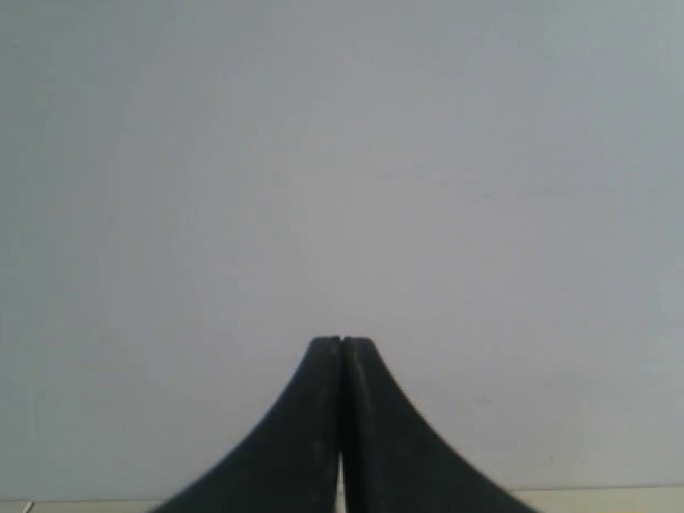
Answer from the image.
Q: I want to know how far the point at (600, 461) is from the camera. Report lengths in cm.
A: 63 cm
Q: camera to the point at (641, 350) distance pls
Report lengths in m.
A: 0.57 m
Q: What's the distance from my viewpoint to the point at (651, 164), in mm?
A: 488 mm
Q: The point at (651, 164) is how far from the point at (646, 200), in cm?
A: 3 cm
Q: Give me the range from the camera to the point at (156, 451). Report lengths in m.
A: 0.61 m
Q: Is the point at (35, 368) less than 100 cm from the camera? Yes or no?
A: Yes
